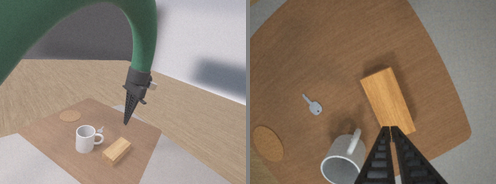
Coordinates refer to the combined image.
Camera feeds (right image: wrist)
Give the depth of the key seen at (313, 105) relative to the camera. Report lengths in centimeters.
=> It's 29.6 centimeters away.
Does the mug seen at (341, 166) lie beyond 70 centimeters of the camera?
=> Nope
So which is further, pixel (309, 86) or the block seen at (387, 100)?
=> That's pixel (309, 86).
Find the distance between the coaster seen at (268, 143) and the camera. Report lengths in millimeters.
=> It's roughly 327 millimeters from the lens.
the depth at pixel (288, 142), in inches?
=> The depth is 12.8 inches.
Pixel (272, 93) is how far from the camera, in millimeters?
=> Depth: 302 millimeters.
